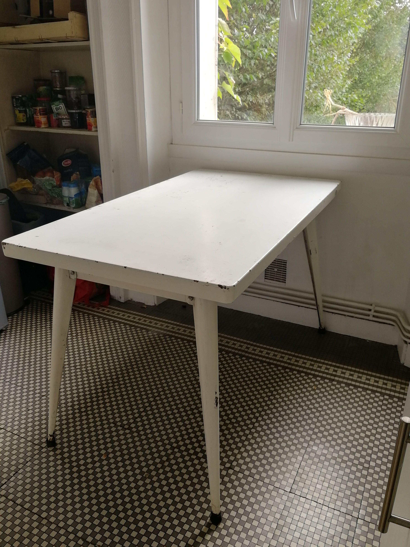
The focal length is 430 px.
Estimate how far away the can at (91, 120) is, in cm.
228.0
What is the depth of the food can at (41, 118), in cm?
245.9
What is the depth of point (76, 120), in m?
2.340
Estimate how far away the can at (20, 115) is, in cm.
255.0
